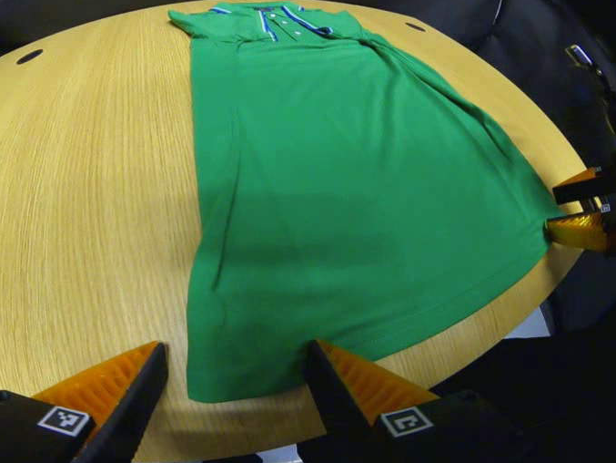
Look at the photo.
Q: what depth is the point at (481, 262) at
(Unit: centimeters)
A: approx. 17.5 centimeters
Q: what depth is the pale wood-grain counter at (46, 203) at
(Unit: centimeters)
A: approx. 13.1 centimeters
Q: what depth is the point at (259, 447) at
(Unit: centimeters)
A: approx. 10.2 centimeters
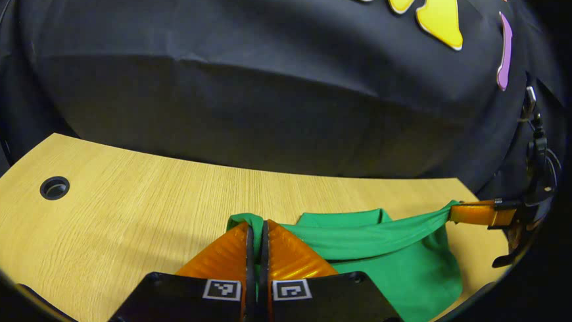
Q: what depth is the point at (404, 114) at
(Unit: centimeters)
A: approx. 32.7 centimeters
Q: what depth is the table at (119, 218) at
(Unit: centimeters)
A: approx. 18.3 centimeters
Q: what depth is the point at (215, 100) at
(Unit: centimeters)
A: approx. 25.8 centimeters
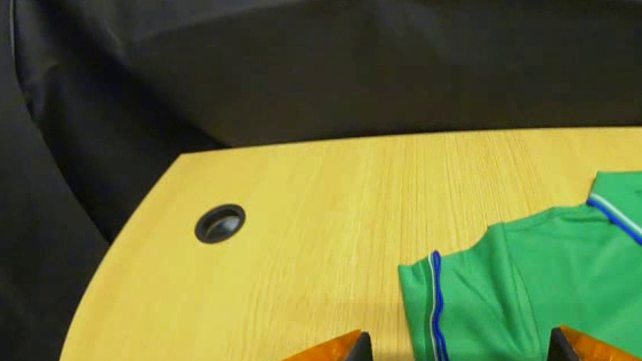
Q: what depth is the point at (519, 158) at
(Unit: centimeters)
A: approx. 31.5 centimeters
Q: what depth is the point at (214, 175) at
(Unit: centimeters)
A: approx. 41.0 centimeters
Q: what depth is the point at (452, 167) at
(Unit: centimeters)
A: approx. 32.8 centimeters
